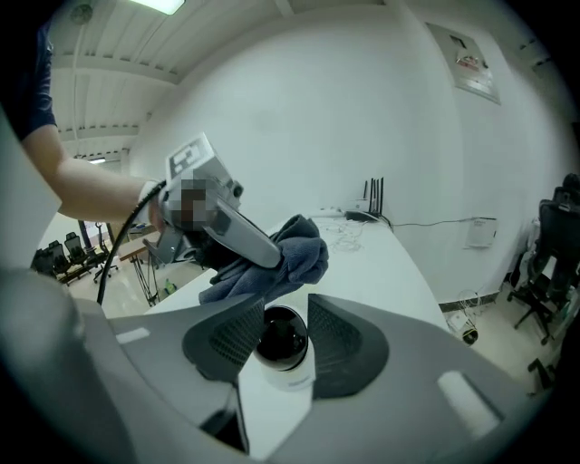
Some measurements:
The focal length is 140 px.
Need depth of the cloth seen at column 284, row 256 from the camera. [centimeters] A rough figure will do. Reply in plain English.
The distance from the camera to the cloth seen at column 284, row 256 is 12cm.
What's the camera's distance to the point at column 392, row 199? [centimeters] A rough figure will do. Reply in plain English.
The point at column 392, row 199 lies at roughly 77cm from the camera.
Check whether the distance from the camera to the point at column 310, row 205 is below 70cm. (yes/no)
No.
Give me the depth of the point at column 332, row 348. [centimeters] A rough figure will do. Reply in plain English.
The point at column 332, row 348 lies at roughly 7cm from the camera.
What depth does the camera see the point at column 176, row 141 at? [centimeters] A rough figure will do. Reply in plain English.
The camera depth at the point at column 176, row 141 is 132cm.
